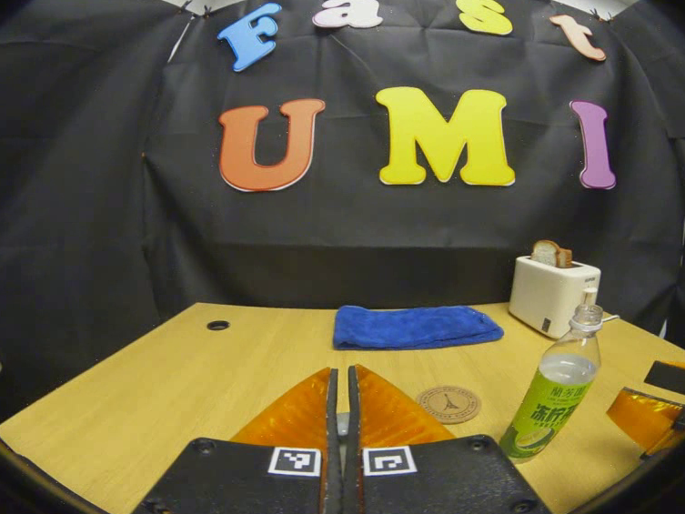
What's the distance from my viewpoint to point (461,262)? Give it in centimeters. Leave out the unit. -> 64.1
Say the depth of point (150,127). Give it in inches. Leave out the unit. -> 26.5
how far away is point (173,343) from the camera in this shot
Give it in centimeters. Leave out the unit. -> 47.3
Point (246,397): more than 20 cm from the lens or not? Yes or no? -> Yes
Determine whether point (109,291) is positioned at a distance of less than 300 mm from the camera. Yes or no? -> No
